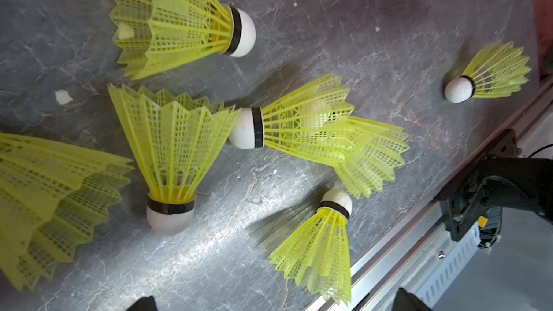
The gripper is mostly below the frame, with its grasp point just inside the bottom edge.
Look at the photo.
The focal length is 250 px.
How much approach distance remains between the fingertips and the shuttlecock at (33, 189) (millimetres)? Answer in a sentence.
In the gripper's forward direction, the gap from the tips to the shuttlecock at (33, 189) measures 16mm.

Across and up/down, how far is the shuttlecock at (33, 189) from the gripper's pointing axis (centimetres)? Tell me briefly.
Move the gripper 9.0cm to the left and 4.0cm up.

